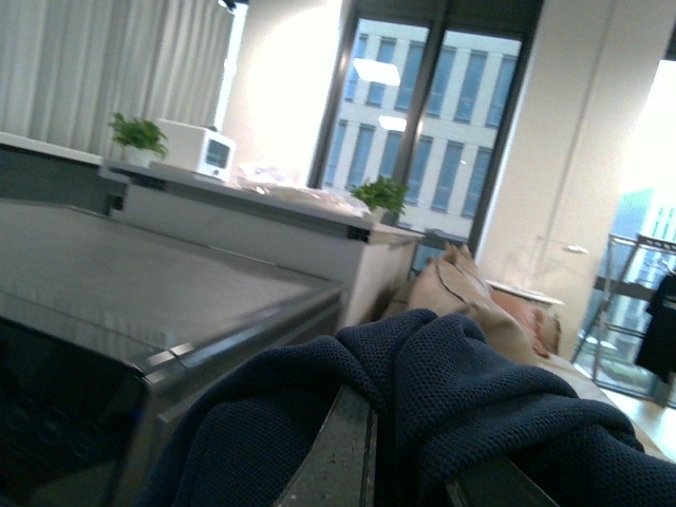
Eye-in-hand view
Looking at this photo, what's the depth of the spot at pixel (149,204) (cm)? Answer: 87.3 centimetres.
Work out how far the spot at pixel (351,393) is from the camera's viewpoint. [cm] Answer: 8.1 centimetres.
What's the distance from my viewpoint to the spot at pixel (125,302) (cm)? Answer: 35.7 centimetres.
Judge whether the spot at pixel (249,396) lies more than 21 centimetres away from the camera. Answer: No.
